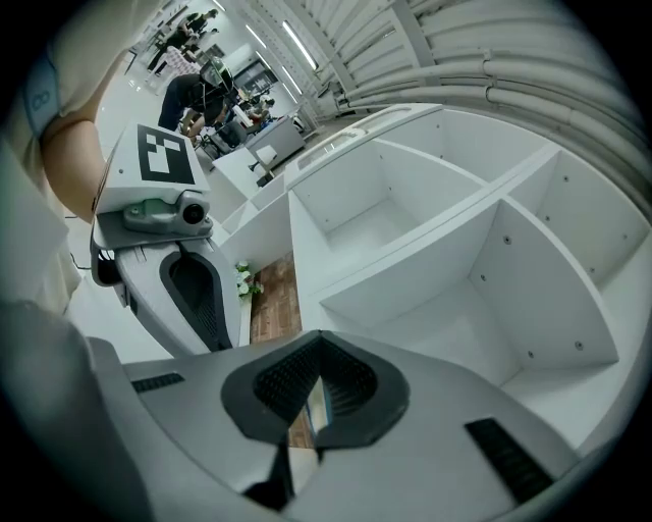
- the surface at x=252, y=176 depth estimate (centimetres): 158.7
- distance the surface at x=283, y=154 to the surface at x=252, y=176 (centimetres): 102.3
- range to the surface at x=325, y=201 (centimetres): 54.1
- the surface at x=283, y=154 depth from viewpoint (centimetres): 224.6
- the surface at x=436, y=172 depth (centimetres): 24.1
- depth reading for the surface at x=458, y=184 (centimetres): 20.0
